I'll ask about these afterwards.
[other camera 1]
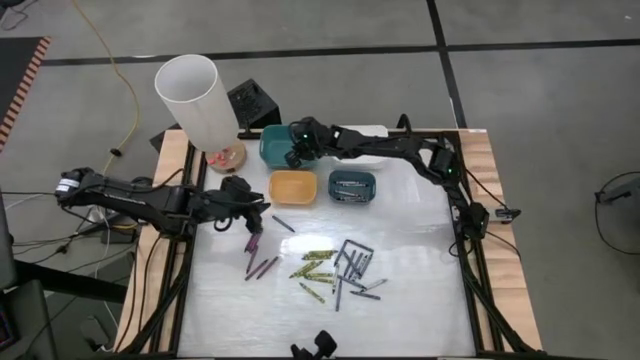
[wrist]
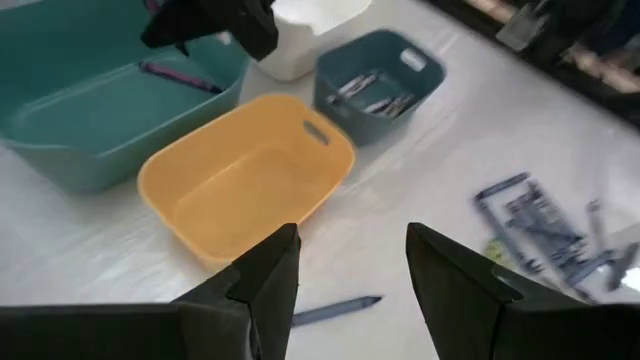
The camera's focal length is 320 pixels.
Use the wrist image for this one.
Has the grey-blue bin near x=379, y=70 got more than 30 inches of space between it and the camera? nope
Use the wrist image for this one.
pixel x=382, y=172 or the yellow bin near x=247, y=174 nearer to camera the yellow bin near x=247, y=174
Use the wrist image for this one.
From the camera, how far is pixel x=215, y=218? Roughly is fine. 11 inches
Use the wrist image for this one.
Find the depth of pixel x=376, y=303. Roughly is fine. 11 inches
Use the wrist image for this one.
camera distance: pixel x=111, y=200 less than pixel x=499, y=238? yep
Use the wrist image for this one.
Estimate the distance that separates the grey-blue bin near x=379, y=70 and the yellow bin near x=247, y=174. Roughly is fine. 10 inches
